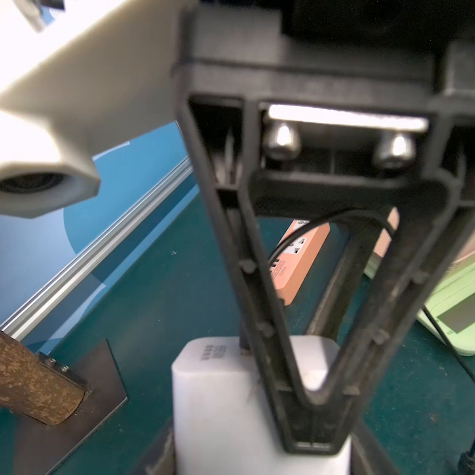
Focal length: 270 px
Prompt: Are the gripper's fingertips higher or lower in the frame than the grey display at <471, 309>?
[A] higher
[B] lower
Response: [B]

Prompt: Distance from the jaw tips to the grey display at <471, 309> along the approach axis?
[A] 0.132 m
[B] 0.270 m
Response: [A]

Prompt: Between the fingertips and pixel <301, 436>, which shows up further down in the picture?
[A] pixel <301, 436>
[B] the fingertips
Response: [A]

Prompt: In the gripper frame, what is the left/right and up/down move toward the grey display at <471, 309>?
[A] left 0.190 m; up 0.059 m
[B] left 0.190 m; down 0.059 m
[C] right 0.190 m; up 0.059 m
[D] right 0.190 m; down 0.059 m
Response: [D]

